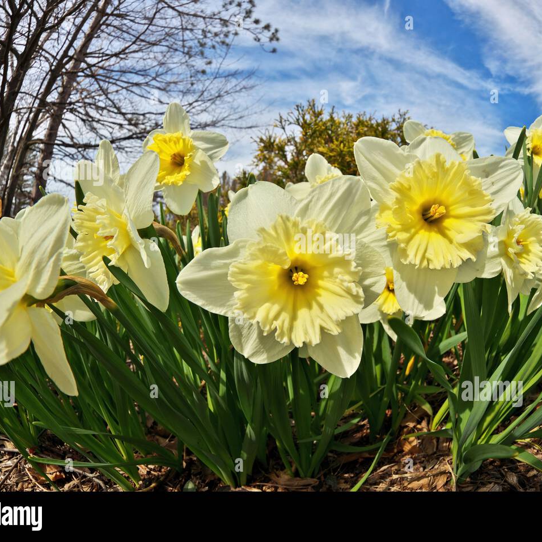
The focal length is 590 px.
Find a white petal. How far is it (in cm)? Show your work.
Position in the image: (42, 244)
Edge pixels: (34, 296), (51, 194)
Apparent span = √((51 - 34)² + (296 - 194)²) = 103 px
Physical span ≈ 4.4 cm
Distance = focal length × physical span / apparent span = 590 × 4.4 / 103 = 25.2 cm
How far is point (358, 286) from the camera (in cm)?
26.5
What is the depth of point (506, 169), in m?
0.292
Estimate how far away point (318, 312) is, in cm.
27.4
